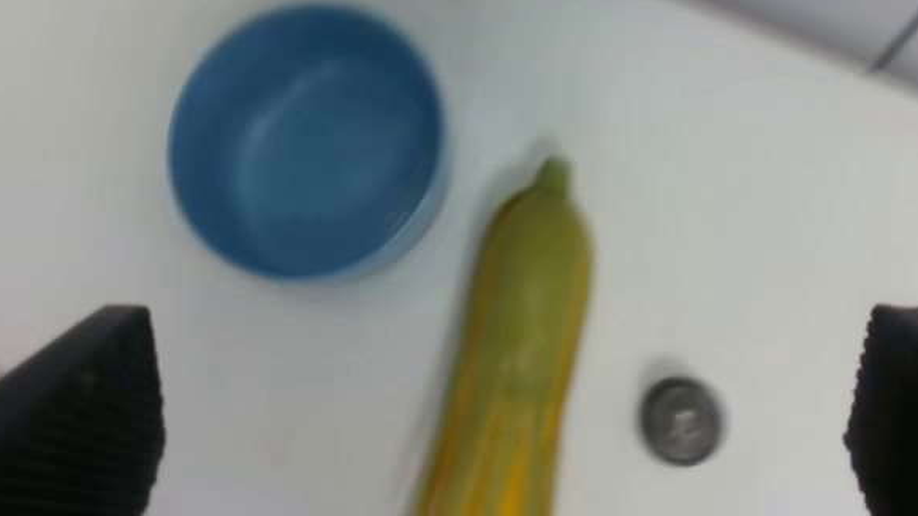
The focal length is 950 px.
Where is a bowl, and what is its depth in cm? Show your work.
Pixel: (307, 140)
Endpoints: (168, 141), (445, 141)
Apparent size = 445 - 168 = 277 px
Actual size ≈ 11.9 cm
Depth = focal length · actual size / apparent size = 950 · 11.9 / 277 = 40.8 cm
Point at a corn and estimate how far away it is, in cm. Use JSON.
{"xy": [526, 342], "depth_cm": 38.2}
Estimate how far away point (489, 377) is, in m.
0.386
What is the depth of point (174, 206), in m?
0.452
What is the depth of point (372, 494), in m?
0.400
